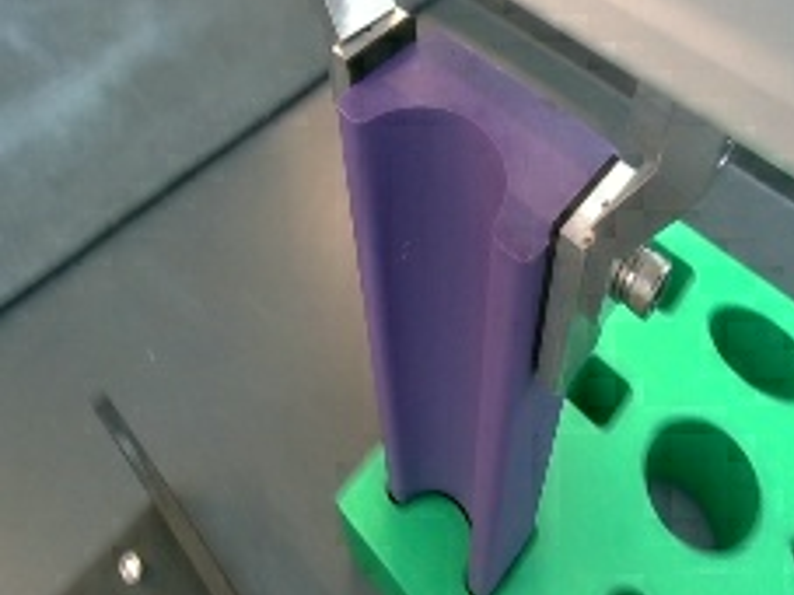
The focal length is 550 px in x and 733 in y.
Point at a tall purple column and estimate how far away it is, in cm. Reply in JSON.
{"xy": [463, 176], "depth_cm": 13.2}
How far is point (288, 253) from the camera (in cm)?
37.9
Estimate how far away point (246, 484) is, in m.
0.302
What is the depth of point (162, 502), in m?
0.235
